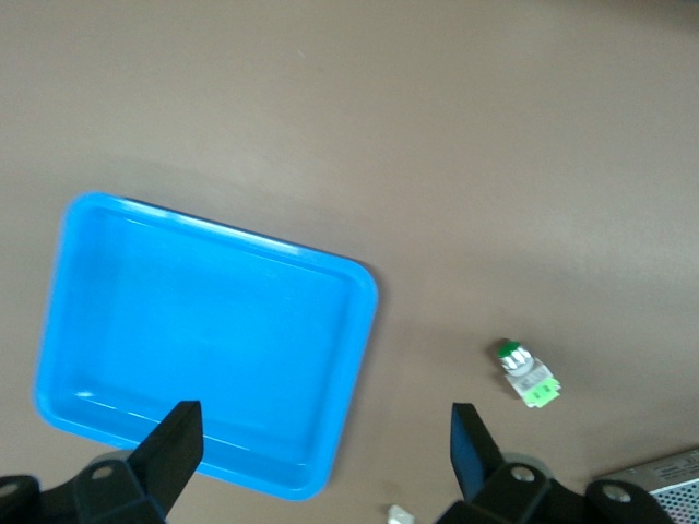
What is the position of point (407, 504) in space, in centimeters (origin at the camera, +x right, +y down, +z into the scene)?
(6.1, 26.4, 46.5)

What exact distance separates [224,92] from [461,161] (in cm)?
25.1

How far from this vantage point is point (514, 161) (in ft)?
1.371

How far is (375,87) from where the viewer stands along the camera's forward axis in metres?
0.420

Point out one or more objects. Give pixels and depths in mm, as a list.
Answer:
- green-and-white block [526,374]: 410 mm

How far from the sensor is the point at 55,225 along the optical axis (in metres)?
0.461

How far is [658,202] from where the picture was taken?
411 mm

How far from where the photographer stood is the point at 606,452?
44.3 centimetres

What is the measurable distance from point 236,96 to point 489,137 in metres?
0.259

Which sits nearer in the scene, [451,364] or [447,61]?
[447,61]

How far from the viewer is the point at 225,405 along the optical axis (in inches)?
18.44

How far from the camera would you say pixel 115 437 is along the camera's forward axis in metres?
0.453

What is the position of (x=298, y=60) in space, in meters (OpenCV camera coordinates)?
(-0.054, -0.207, 0.423)

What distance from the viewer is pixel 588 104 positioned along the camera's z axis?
0.406 m

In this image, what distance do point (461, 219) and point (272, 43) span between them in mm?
261

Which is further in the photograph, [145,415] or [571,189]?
[145,415]

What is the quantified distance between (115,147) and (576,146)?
1.552 ft
